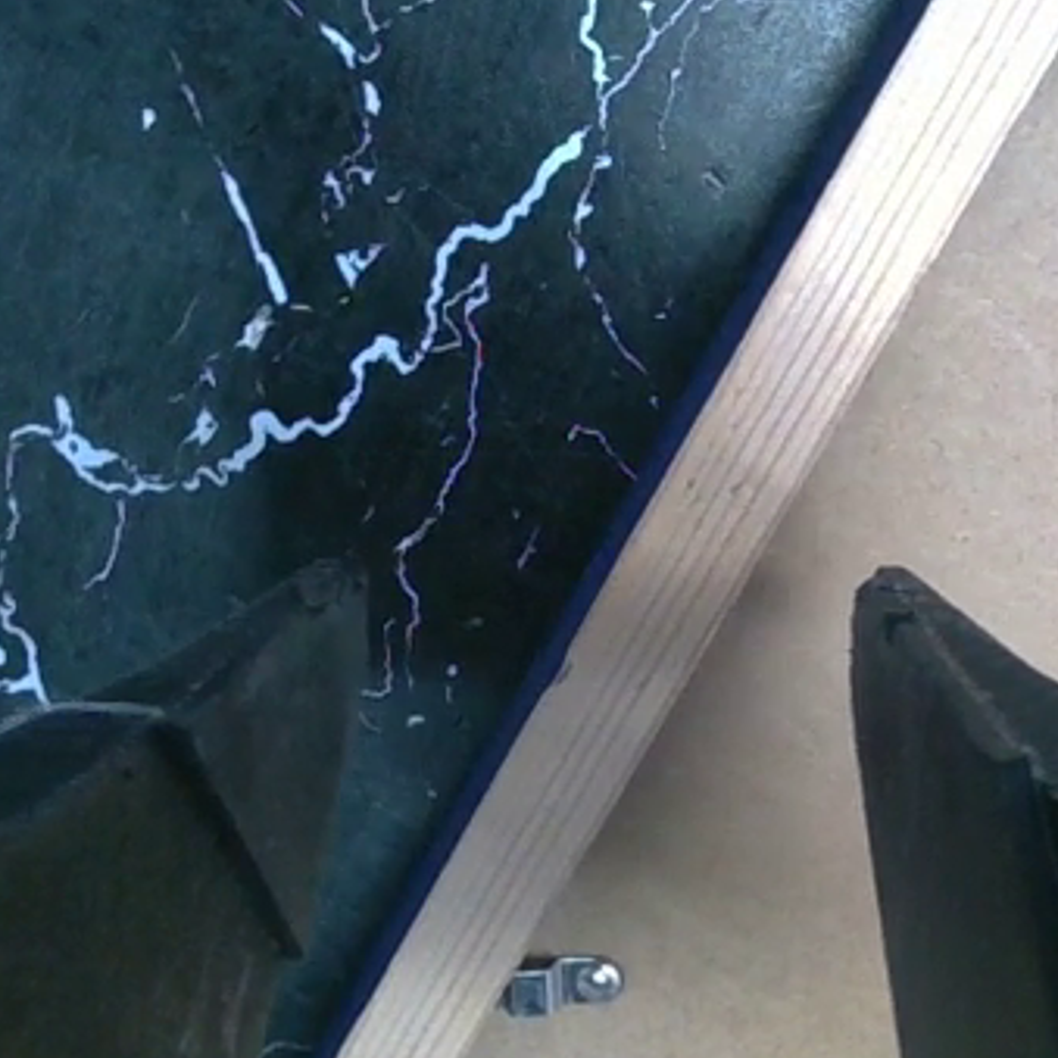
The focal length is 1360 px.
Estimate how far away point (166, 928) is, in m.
0.087
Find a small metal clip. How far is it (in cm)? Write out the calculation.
Position in the image: (560, 984)
Opposite edges: (504, 994), (621, 971)
Span in pixels = sqrt((621 - 504)^2 + (994 - 971)^2) = 119 px
True span ≈ 1.7 cm
Depth = focal length * true span / span in pixels = 1360 * 1.7 / 119 = 19.4 cm
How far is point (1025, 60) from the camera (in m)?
0.149
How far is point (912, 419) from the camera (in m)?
0.169
